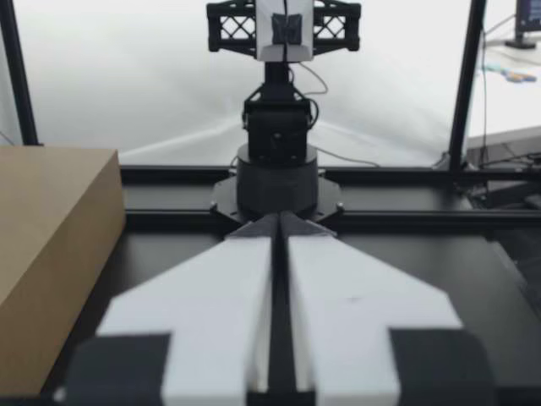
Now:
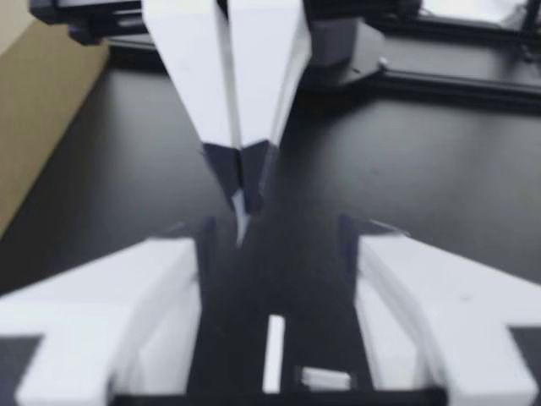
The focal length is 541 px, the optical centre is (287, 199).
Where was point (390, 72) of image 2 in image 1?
[347, 212]
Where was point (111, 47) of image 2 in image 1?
[126, 216]
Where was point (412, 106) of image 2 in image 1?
[368, 236]
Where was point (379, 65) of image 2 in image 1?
[338, 208]
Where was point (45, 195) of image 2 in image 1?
[83, 330]
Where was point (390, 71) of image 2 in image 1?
[347, 211]
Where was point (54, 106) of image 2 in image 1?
[88, 262]
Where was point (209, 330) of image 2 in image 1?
out of view
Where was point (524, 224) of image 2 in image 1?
[462, 315]
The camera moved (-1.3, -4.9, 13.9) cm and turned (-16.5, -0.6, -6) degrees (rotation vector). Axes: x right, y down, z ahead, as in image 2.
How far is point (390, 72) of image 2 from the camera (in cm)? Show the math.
Match in image 1: (347, 212)
Lens distortion: small
Without the rotation = (347, 212) rotated by (16.5, 0.6, 6) degrees = (362, 60)
Disparity in x = 362 - 390 = -28 px
Pixels from centre = 362 - 287 = 75 px
Depth = (focal length × move right - pixels from centre × move ahead) / disparity = (541 × (-1.3) - 75 × 13.9) / (-28) = (-703.3 - 1042.5) / (-28) = -1745.8 / (-28) = 62.4 cm
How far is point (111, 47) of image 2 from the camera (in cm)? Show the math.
Match in image 1: (126, 216)
Lens distortion: small
Without the rotation = (126, 216) rotated by (16.5, 0.6, 6) degrees = (134, 40)
Disparity in x = 134 - 111 = 23 px
Pixels from centre = 134 - 287 = -153 px
Depth = (focal length × move right - pixels from centre × move ahead) / disparity = (541 × (-1.3) - (-153) × 13.9) / 23 = (-703.3 - (-2126.7)) / 23 = 1423.4 / 23 = 61.9 cm
